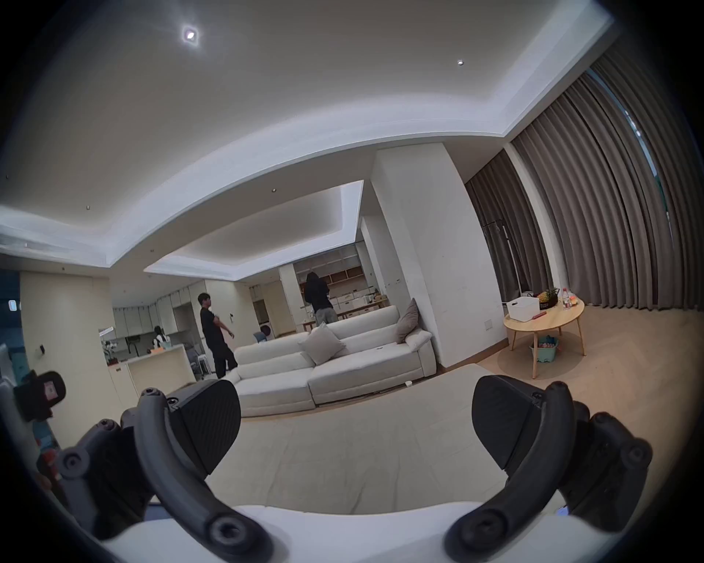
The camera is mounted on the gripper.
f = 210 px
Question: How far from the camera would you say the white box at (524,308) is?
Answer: approximately 132 cm

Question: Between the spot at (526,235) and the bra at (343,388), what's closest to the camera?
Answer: not visible

